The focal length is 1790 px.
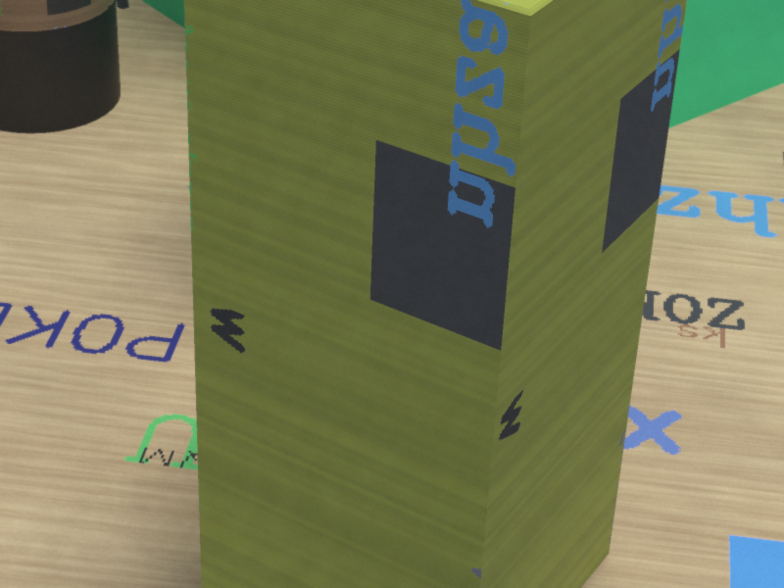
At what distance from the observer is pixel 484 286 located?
346 millimetres

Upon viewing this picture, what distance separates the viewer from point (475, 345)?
355 mm

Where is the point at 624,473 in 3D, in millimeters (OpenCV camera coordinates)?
(64, 49, 491)

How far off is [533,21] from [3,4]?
0.339 m

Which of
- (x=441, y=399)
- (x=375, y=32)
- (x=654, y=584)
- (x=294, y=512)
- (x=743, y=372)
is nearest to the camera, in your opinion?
(x=375, y=32)

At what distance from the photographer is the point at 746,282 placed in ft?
1.883

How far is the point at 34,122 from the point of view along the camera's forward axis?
63.5cm

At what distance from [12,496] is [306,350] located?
130 mm

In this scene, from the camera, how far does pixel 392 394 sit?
14.73 inches

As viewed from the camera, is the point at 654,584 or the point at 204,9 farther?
the point at 654,584

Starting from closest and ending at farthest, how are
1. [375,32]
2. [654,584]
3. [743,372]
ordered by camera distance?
[375,32] < [654,584] < [743,372]

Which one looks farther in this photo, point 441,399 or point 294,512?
point 294,512

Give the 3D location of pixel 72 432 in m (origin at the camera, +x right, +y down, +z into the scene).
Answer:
(-0.089, 0.039, 0.497)

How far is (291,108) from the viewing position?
13.87 inches

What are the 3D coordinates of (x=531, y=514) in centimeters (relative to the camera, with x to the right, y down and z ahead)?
(3.1, 5.0, 40.0)

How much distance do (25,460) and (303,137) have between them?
0.569 feet

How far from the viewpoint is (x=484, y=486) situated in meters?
0.372

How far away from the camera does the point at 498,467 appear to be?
0.372m

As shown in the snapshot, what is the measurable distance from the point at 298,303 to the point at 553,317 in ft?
0.176

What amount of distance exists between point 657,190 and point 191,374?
0.576 feet

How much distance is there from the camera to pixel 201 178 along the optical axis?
0.376 meters

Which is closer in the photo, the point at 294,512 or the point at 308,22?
the point at 308,22

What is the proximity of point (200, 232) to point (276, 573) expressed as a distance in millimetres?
90
